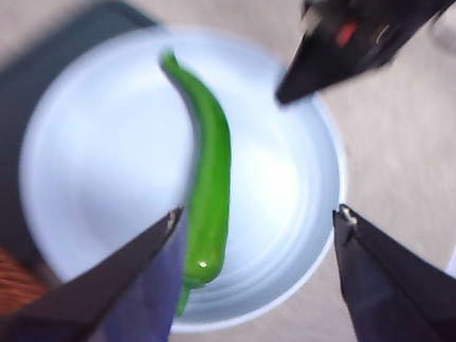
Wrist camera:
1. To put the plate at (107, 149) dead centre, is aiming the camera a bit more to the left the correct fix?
yes
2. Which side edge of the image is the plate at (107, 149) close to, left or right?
left
